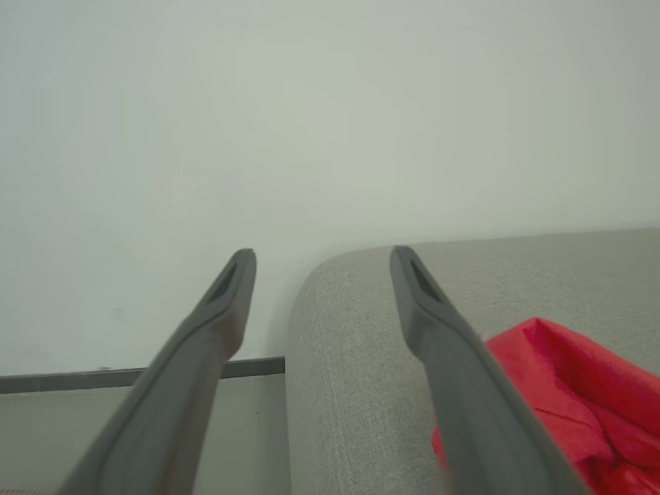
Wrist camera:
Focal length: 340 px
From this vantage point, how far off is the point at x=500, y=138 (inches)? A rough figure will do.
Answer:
18
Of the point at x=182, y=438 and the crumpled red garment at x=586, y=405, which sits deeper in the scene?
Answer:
crumpled red garment at x=586, y=405
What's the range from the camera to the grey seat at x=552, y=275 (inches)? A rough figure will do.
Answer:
15
